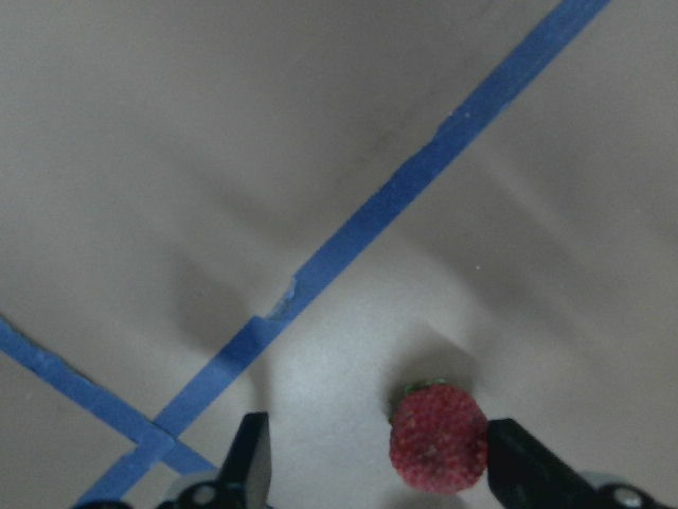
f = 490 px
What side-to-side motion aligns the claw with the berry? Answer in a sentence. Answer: The left/right displacement of the berry relative to the tool tip is 16 millimetres to the right.
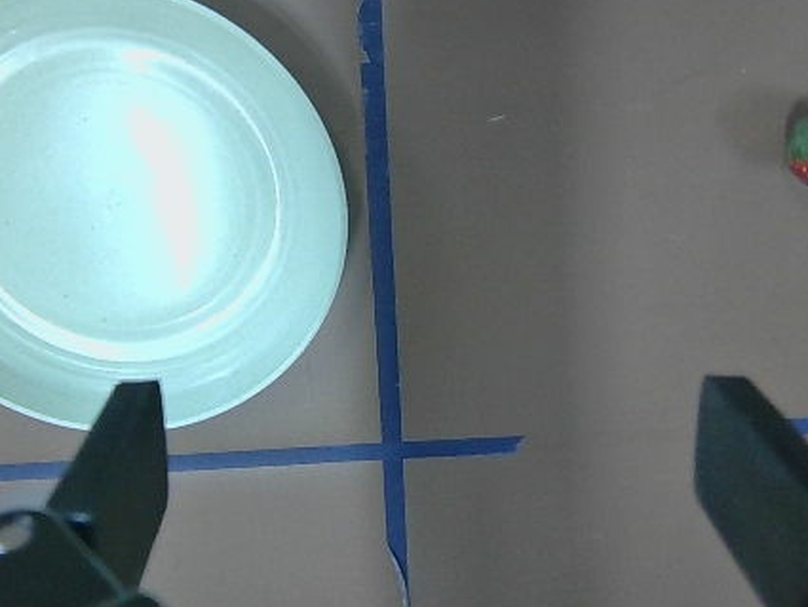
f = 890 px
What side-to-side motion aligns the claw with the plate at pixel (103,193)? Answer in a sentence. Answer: The left/right displacement of the plate relative to the tool tip is 126 millimetres to the left.
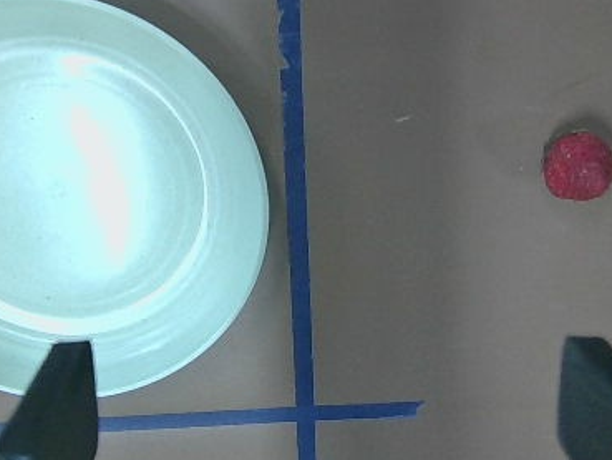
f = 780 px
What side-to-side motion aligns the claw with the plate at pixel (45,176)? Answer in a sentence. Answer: The left/right displacement of the plate relative to the tool tip is 120 millimetres to the left.
